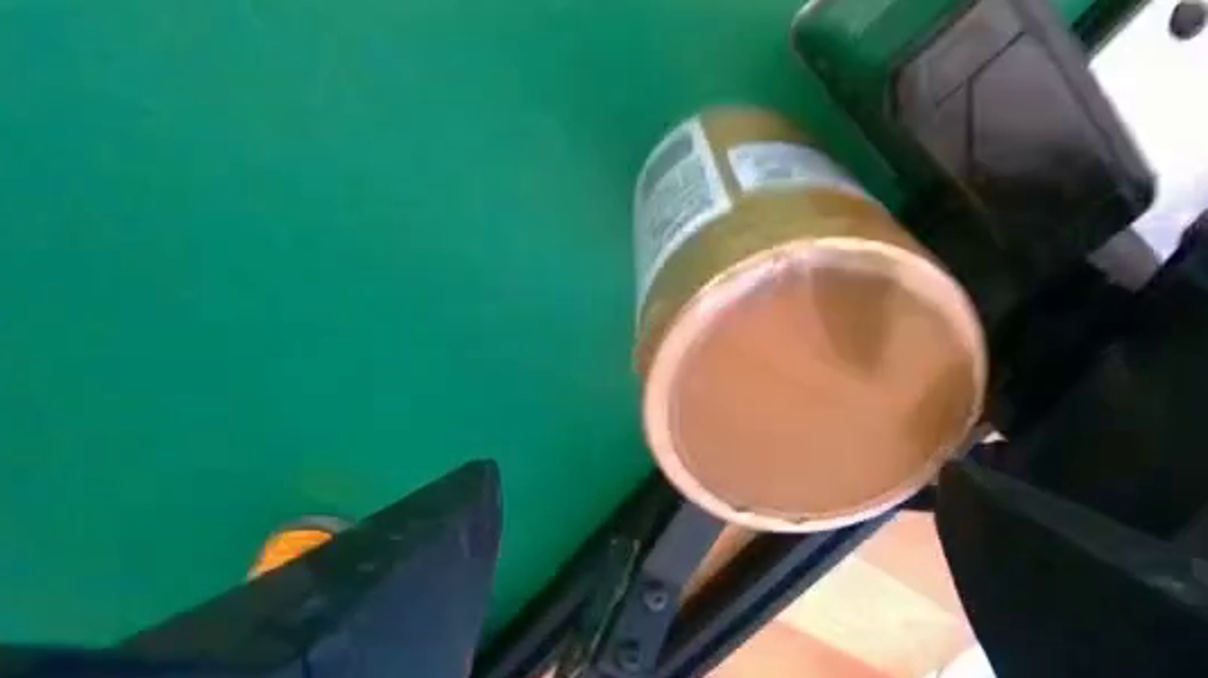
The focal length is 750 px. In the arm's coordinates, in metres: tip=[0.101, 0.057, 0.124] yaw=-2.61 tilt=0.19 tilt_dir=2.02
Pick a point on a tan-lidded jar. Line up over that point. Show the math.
Tan-lidded jar: at (812, 348)
Where the gripper would land: (726, 432)
Gap right in the picture ≈ 0.013 m
Gap up in the picture ≈ 0.016 m
Picture right, in the arm's axes = (cos(yaw), sin(yaw)) = (cos(-2.61), sin(-2.61)) = (-0.862, -0.507)
Picture up, in the arm's axes = (-sin(yaw), cos(yaw)) = (0.507, -0.862)
Move = gap right × picture right + gap up × picture up = 0.013 × (-0.862, -0.507) + 0.016 × (0.507, -0.862) = (-0.003, -0.020) m
New position = tip + move = (0.101, 0.057) + (-0.003, -0.020) = (0.098, 0.037) m
Length of the move = √((-0.003)² + (-0.020)²) = 0.02022 m
Lined up before the move (within 0.02 m)? 0.02022 ≥ 0.02, so no
